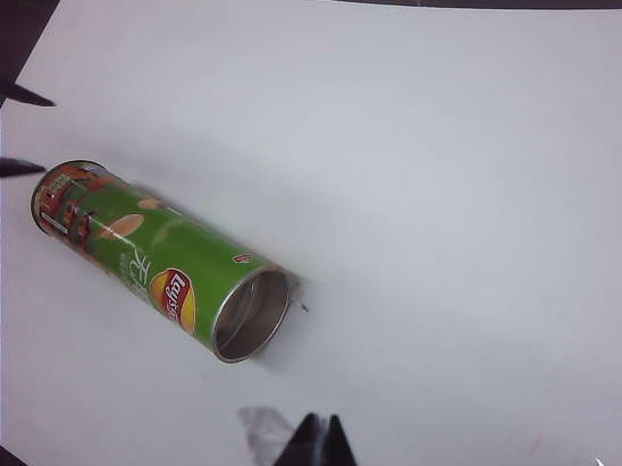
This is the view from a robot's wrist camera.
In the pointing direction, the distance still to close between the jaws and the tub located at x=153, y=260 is 21 cm.
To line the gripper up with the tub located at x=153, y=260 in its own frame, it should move 13 cm left and 11 cm down.
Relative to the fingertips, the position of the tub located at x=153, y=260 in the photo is higher.
